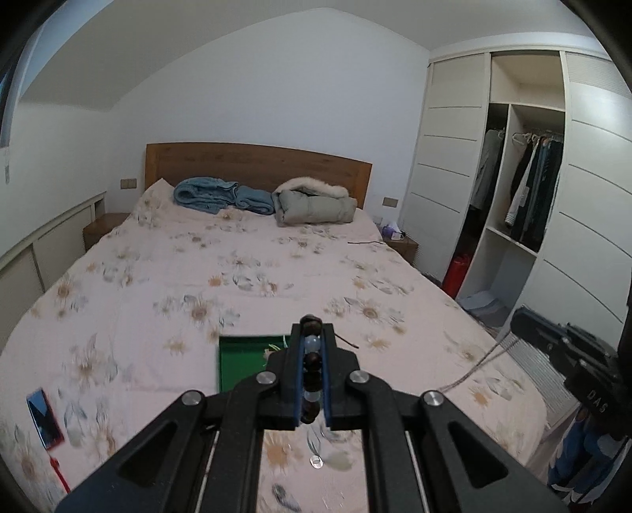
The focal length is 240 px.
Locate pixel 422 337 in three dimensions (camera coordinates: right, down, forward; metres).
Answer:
(0.368, 0.241, 0.741)

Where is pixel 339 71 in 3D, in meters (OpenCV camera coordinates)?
(0.219, -1.618, 1.535)

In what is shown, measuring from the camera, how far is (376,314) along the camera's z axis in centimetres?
83.0

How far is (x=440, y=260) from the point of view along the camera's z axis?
1.812m

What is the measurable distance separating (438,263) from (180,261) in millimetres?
1847

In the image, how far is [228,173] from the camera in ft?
5.526

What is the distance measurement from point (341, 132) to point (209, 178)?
1113mm

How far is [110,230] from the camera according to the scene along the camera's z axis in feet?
4.353

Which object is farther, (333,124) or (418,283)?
(333,124)

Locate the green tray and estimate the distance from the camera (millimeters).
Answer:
(241, 363), 542 millimeters

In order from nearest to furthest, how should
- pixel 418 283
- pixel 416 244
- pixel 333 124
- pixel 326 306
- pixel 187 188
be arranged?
pixel 326 306 → pixel 418 283 → pixel 187 188 → pixel 333 124 → pixel 416 244

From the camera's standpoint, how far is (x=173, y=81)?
48.94 inches

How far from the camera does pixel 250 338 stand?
1.956ft

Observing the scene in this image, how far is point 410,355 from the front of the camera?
655 millimetres

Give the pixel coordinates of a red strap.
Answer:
(55,465)

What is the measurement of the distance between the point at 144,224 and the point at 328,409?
4.921ft

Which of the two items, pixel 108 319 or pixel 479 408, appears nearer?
pixel 479 408

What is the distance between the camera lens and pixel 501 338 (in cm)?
111.3

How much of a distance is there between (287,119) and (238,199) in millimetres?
790

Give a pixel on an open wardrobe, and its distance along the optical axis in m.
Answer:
[514, 205], 1.146 m

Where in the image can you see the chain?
[474,367]
